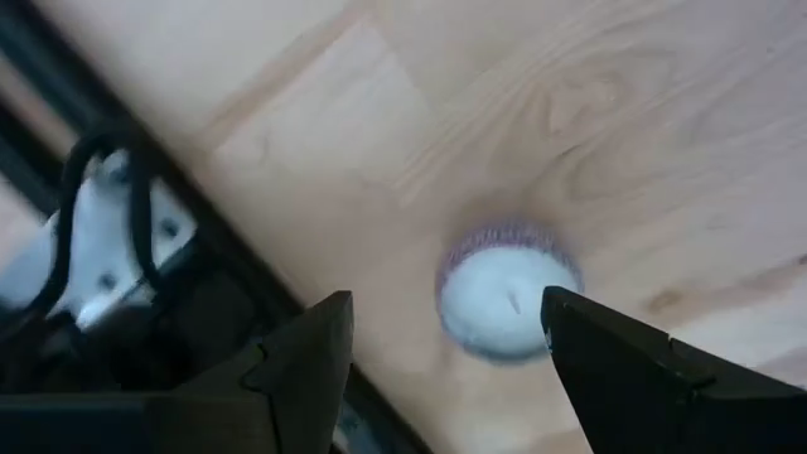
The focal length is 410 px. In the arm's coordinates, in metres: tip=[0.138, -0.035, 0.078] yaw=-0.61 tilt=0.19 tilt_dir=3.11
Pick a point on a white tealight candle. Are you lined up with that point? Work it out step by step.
White tealight candle: pixel (507, 296)
Where the gripper would land: (460, 185)
Error right in the picture ≈ 0.023 m
Error up in the picture ≈ -0.035 m
Picture right, in the arm's axes = (cos(yaw), sin(yaw)) = (cos(-0.61), sin(-0.61)) = (0.820, -0.573)
Picture up, in the arm's axes = (-sin(yaw), cos(yaw)) = (0.573, 0.820)
Move = error right · picture right + error up · picture up = 0.023 · (0.820, -0.573) + (-0.035) · (0.573, 0.820) = (-0.001, -0.042) m
Target = tip + move = (0.138, -0.035) + (-0.001, -0.042) = (0.137, -0.077) m
Length of the move = √((-0.001)² + (-0.042)²) = 0.042 m
Lined up (within 0.02 m)? 0.042 ≥ 0.02, so no
